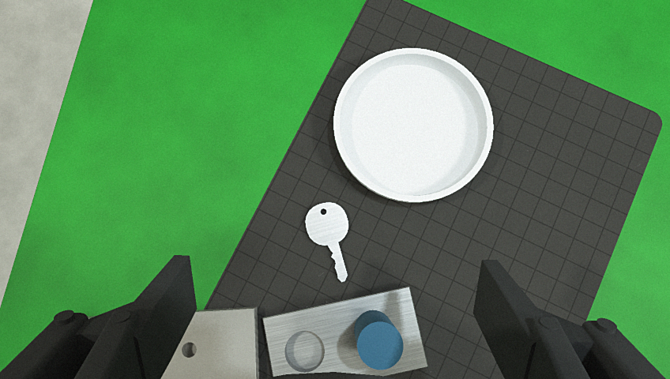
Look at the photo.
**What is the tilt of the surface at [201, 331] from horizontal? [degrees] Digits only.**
0

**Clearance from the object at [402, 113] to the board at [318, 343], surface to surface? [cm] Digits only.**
5.0

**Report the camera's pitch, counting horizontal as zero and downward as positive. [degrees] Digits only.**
81

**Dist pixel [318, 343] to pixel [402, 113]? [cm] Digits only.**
15.2

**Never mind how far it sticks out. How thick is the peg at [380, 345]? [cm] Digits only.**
2.3

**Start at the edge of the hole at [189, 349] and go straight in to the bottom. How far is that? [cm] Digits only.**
0.7

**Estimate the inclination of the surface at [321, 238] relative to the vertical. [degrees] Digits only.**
90

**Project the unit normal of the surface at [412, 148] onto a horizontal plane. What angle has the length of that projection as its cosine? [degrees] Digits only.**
90

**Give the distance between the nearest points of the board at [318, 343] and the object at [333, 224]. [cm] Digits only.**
1.0

